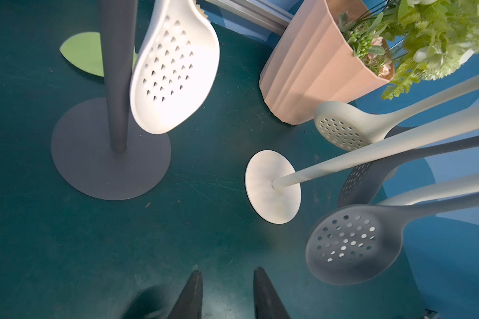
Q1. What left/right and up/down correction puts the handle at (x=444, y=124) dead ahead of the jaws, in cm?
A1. right: 20 cm, up: 4 cm

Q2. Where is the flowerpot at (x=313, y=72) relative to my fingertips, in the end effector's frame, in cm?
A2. right: 14 cm, up: 8 cm, forward: 27 cm

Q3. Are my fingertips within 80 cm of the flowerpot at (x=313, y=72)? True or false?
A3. true

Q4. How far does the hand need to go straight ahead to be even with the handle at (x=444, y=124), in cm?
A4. 10 cm

